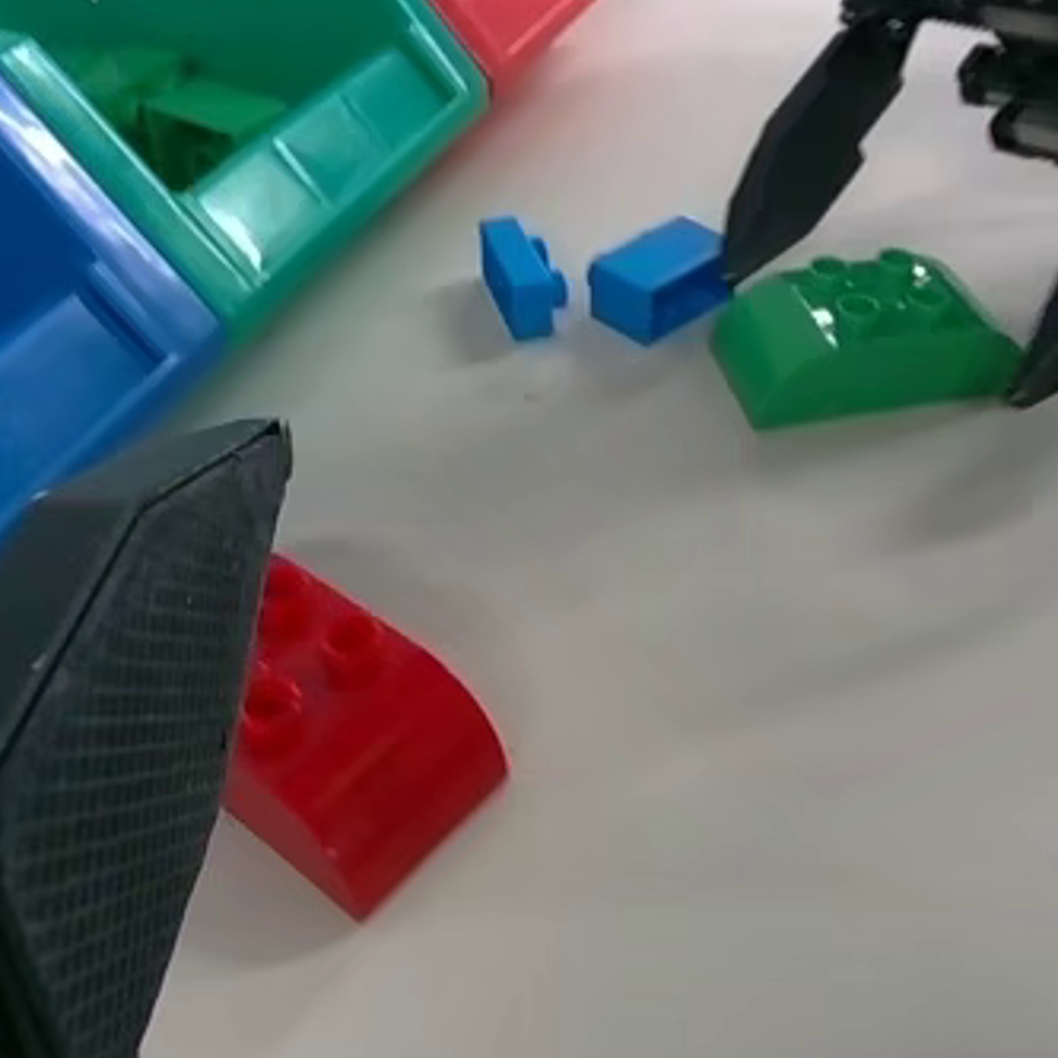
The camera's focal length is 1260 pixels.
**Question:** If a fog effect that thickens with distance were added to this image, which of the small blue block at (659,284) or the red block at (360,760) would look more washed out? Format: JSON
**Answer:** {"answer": "the small blue block"}

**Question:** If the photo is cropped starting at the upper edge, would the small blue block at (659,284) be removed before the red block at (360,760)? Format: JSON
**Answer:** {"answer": "yes"}

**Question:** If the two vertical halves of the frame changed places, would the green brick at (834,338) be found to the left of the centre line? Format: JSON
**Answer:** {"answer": "yes"}

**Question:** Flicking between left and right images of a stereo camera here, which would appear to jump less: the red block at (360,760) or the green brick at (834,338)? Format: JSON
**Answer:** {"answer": "the green brick"}

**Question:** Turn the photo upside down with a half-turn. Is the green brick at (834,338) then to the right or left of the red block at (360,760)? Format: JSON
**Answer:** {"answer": "left"}

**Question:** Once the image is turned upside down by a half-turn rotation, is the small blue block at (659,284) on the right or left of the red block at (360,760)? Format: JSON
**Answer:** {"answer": "left"}

